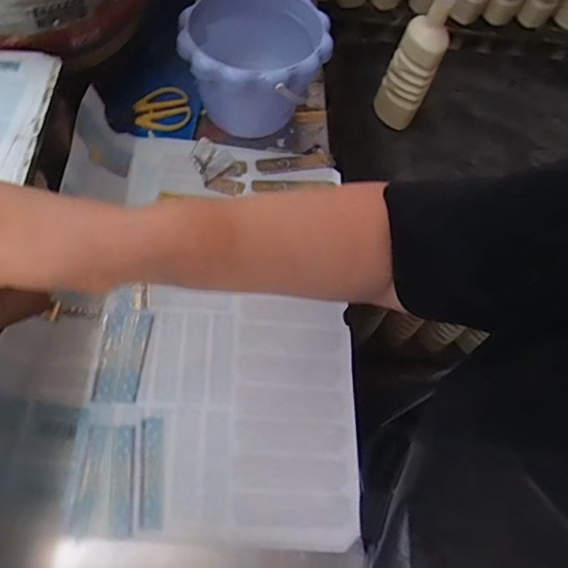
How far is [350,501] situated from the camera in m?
0.42

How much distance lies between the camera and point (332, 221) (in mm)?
344

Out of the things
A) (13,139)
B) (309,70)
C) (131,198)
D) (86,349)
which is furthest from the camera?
(131,198)

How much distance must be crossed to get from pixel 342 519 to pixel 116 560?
0.572ft

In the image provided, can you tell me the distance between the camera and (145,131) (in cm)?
56.6

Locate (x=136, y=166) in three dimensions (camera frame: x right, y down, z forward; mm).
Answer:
(-161, -128, 536)

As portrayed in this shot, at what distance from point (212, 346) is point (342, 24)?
975 millimetres

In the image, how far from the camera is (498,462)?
0.891 ft

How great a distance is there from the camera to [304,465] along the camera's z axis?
43.1 cm

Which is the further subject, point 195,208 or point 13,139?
point 13,139

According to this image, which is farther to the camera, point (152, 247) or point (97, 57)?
point (97, 57)

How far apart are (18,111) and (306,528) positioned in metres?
0.41

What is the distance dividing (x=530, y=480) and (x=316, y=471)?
206mm

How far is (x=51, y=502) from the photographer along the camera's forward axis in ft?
1.25

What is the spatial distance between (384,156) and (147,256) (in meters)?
0.78

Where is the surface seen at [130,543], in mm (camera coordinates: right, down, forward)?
(-116, 196, 380)

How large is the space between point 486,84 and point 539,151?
0.632 ft

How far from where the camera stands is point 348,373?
0.47 meters

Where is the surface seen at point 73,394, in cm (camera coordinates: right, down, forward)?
(-18.2, 9.5, 42.8)

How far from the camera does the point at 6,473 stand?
1.247ft

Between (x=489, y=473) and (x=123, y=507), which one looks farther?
(x=123, y=507)

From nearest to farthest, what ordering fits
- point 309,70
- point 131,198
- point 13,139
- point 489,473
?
point 489,473 → point 13,139 → point 309,70 → point 131,198

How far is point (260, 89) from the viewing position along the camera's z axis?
488mm
